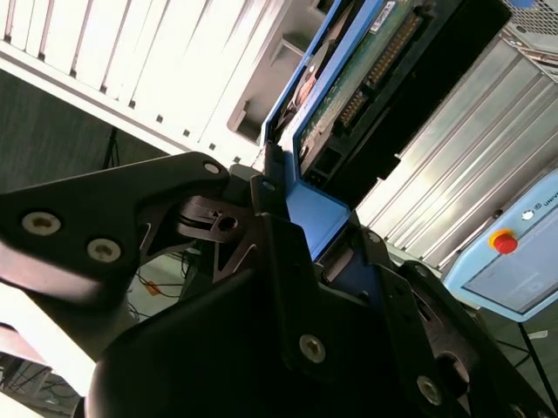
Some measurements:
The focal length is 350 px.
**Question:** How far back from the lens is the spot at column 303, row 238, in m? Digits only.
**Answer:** 0.095

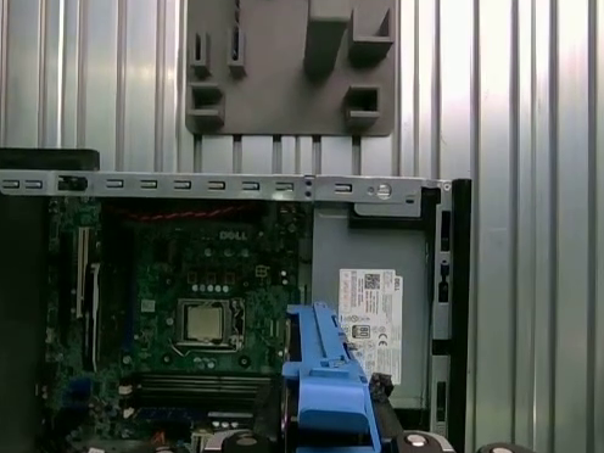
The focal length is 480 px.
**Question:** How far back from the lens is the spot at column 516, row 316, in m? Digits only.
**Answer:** 0.487

